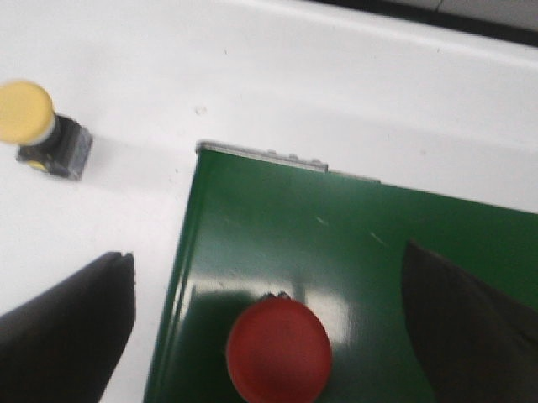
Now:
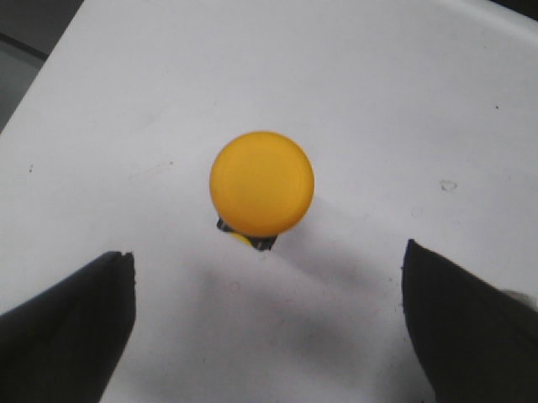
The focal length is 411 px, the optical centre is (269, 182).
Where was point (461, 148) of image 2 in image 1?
[205, 84]
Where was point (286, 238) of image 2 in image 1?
[91, 171]
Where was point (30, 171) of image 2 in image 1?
out of view
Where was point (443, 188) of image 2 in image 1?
[197, 112]
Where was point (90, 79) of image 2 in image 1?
out of view
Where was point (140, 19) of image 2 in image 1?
out of view
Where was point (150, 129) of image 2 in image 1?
out of view
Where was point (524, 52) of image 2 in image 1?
[239, 12]
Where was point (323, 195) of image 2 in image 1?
[113, 136]
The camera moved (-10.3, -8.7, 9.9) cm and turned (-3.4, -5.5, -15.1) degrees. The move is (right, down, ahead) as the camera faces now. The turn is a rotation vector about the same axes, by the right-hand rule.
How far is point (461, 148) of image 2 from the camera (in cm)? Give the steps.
Same point in image 1: (205, 84)
Lens distortion: small
With the camera's turn undone = (205, 84) rotated by (3.4, 5.5, 15.1) degrees = (275, 51)
Parallax in x = 275 − 461 = -186 px
Pixels from centre = 275 − 269 = 6 px
Depth = (focal length × move right − pixels from centre × move ahead) ÷ parallax = (411 × (-10.3) − 6 × 9.9) ÷ (-186) = (-4233.3 − 59.4) ÷ (-186) = -4292.7 ÷ (-186) = 23.1 cm
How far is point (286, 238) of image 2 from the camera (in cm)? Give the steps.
Same point in image 1: (91, 171)
Lens distortion: small
With the camera's turn undone = (91, 171) rotated by (3.4, 5.5, 15.1) degrees = (146, 108)
Parallax in x = 146 − 286 = -140 px
Pixels from centre = 146 − 269 = -123 px
Depth = (focal length × move right − pixels from centre × move ahead) ÷ parallax = (411 × (-10.3) − (-123) × 9.9) ÷ (-140) = (-4233.3 − (-1217.7)) ÷ (-140) = -3015.6 ÷ (-140) = 21.5 cm
